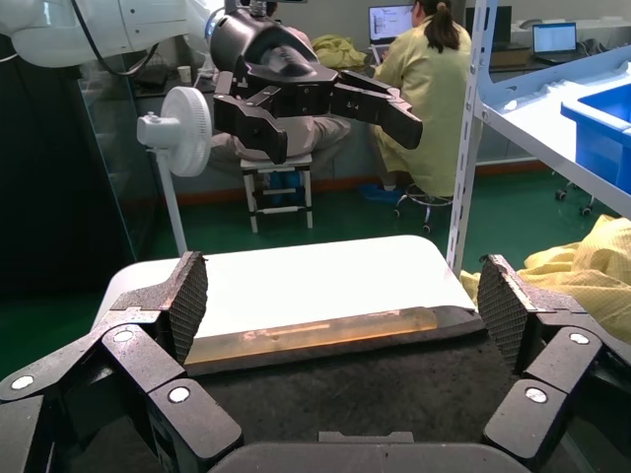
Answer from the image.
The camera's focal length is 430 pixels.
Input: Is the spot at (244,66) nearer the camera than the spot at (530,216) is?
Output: Yep.
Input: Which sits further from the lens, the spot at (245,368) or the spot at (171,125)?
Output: The spot at (171,125).
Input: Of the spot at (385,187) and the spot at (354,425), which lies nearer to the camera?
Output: The spot at (354,425).
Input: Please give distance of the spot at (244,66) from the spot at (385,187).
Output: Around 2.37 m.
